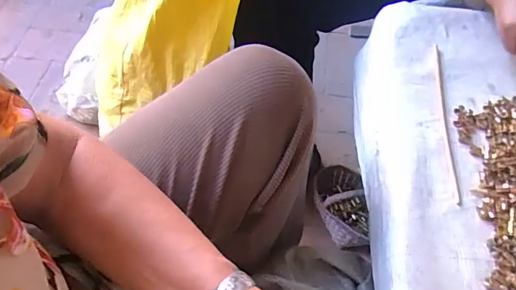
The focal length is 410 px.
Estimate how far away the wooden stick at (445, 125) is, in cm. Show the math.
Endpoints: (434, 46), (457, 206)
Physical size ~ 18.8 cm
Size in pixels = sqrt((457 - 434)**2 + (206 - 46)**2) = 162 px
Distance = focal length * physical size / size in pixels = 410 * 18.8 / 162 = 47.6 cm
